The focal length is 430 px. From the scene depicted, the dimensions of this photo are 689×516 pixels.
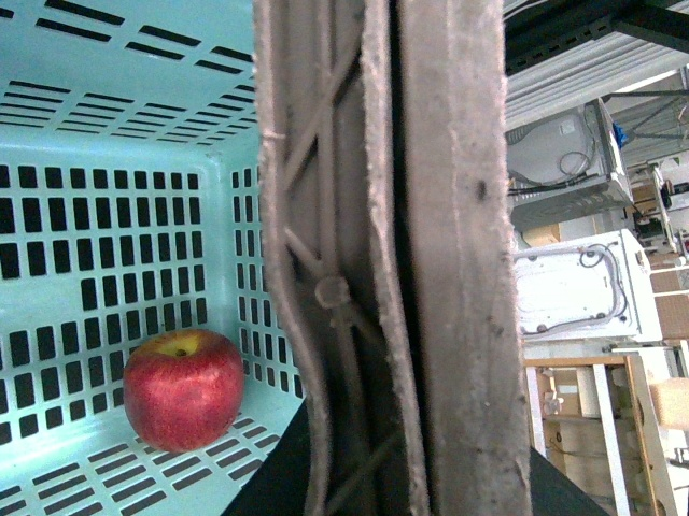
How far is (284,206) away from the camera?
86mm

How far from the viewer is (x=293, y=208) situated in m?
0.086

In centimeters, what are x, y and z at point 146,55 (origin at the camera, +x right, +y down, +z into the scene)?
(-8.7, -9.2, 18.9)

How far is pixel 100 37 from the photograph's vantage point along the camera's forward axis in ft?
0.574

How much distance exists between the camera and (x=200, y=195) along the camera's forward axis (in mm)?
339

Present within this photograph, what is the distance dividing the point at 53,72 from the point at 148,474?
23.6 centimetres

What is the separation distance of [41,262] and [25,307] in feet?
0.098

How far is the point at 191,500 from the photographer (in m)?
0.251

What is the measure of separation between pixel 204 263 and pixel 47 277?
0.362 feet

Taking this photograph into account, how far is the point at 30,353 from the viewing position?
0.271 meters

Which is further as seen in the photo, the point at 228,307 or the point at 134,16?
the point at 228,307

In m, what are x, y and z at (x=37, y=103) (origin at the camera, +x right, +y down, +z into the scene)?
(-0.159, -0.082, 0.220)

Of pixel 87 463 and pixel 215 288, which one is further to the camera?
pixel 215 288

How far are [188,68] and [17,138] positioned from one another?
0.139m

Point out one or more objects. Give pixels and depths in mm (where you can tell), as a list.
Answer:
- apple (183, 387): 263 mm
- handles (431, 269)
- basket (108, 215): 294 mm

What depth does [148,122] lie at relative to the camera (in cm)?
25.5

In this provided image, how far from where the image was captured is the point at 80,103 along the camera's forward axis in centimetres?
22.5

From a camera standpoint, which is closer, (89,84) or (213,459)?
(89,84)
